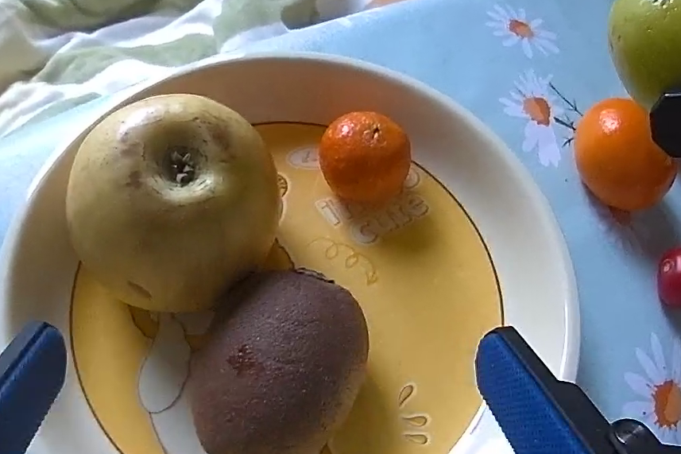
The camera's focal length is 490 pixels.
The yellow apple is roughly 6.4 centimetres across.
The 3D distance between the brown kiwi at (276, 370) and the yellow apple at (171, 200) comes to 5.4 centimetres.
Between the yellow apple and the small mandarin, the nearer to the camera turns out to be the yellow apple.
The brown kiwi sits 12.5 centimetres from the camera.
